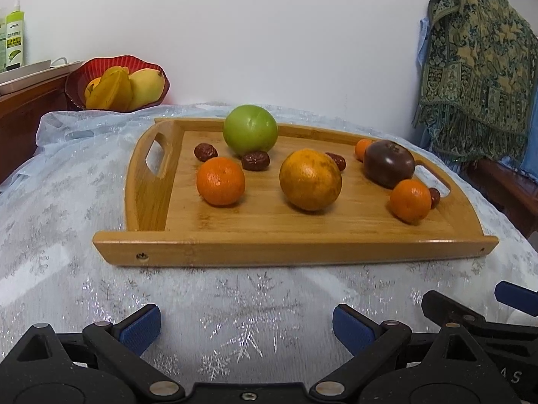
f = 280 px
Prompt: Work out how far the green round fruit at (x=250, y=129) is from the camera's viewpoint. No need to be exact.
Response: Maybe 279 millimetres.

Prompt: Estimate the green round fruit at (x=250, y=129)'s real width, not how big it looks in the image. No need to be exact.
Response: Roughly 59 millimetres.

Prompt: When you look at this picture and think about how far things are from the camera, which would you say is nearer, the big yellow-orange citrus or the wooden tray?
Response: The nearer one is the wooden tray.

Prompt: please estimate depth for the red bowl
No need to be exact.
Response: 435 millimetres or so.

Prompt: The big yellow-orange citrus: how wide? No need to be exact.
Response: 53 millimetres wide.

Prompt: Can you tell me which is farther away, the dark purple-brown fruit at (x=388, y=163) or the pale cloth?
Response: It's the dark purple-brown fruit.

